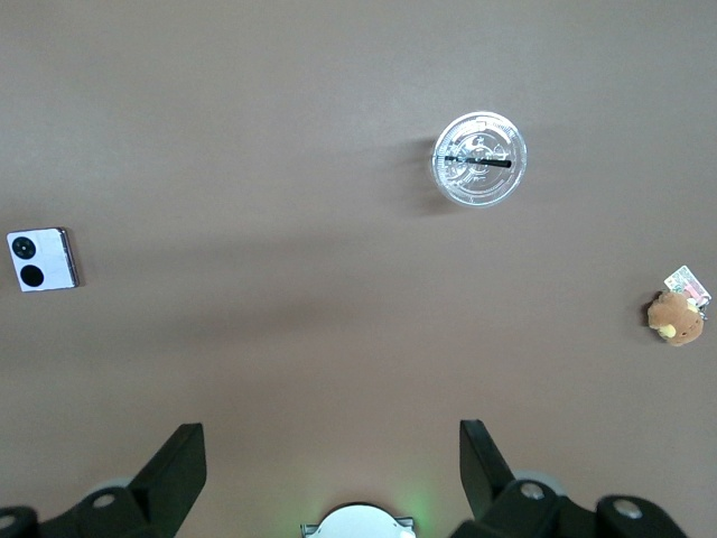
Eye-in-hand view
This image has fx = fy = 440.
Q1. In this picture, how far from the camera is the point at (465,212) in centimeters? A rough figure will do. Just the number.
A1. 60

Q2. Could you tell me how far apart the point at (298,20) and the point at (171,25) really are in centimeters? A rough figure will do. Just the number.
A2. 16

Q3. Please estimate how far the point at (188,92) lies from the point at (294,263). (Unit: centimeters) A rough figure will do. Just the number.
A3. 26

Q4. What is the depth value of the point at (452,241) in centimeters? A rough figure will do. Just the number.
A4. 61

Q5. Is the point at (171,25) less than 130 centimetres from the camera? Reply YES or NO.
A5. YES

